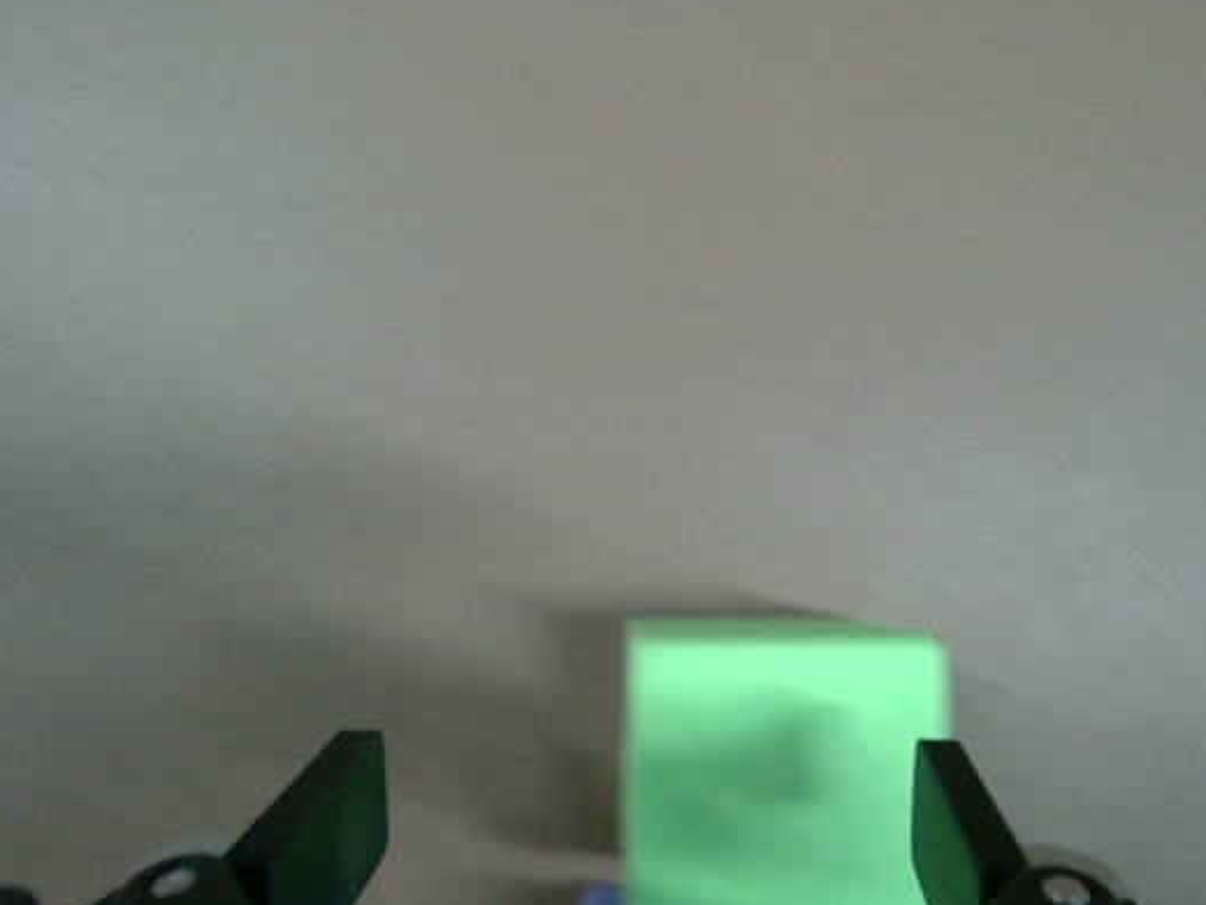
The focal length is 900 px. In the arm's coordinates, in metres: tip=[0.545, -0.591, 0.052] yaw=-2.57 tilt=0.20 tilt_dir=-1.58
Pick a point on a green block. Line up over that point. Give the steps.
Green block: pixel (775, 729)
Where the gripper would land: (650, 774)
Gap right in the image ≈ 0.025 m
Gap up in the image ≈ 0.007 m
Image right, in the arm's axes = (cos(yaw), sin(yaw)) = (cos(-2.57), sin(-2.57)) = (-0.841, -0.541)
Image up, in the arm's axes = (-sin(yaw), cos(yaw)) = (0.541, -0.841)
Move = gap right × image right + gap up × image up = 0.025 × (-0.841, -0.541) + 0.007 × (0.541, -0.841) = (-0.017, -0.019) m
New position = tip + move = (0.545, -0.591) + (-0.017, -0.019) = (0.528, -0.610) m
Distance to move = √((-0.017)² + (-0.019)²) = 0.025 m
Lined up already (within 0.02 m)? 0.025 ≥ 0.02, so no
